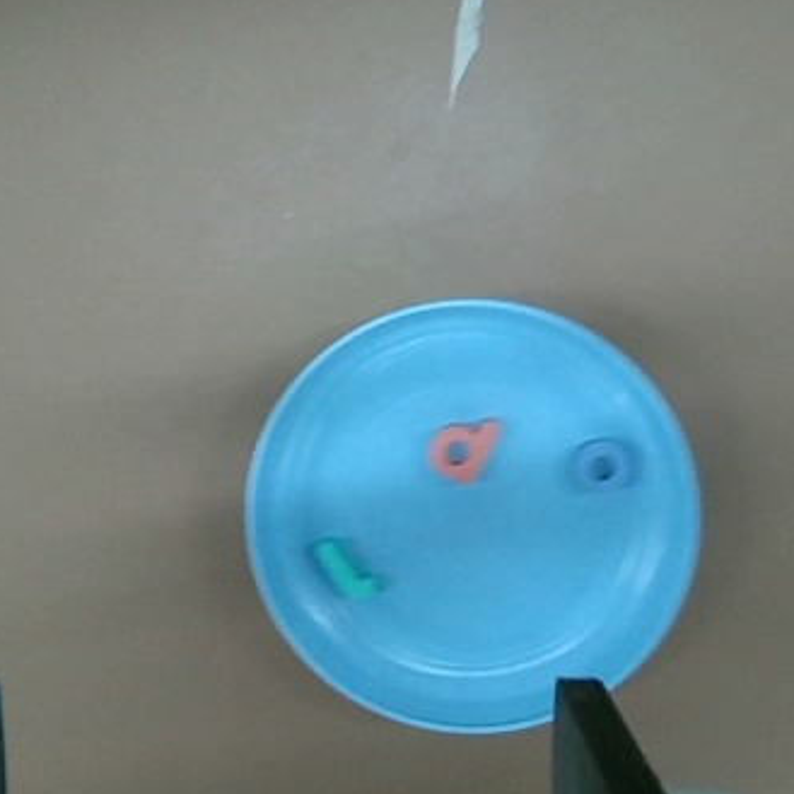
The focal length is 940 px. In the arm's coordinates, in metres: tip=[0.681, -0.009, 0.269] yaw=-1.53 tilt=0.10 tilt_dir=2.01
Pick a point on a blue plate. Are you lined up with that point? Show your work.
Blue plate: pixel (474, 479)
Going straight down, the gripper lands at: (375, 406)
Gap right in the picture ~ 0.046 m
Gap up in the picture ~ -0.035 m
Picture right, in the arm's axes = (cos(yaw), sin(yaw)) = (cos(-1.53), sin(-1.53)) = (0.041, -0.999)
Picture up, in the arm's axes = (-sin(yaw), cos(yaw)) = (0.999, 0.041)
Move = gap right * picture right + gap up * picture up = 0.046 * (0.041, -0.999) + (-0.035) * (0.999, 0.041) = (-0.033, -0.047) m
Goal = tip + move = (0.681, -0.009) + (-0.033, -0.047) = (0.648, -0.056) m
Length of the move = sqrt((-0.033)**2 + (-0.047)**2) = 0.057 m
Lined up (within 0.02 m)? 0.057 >= 0.02, so no
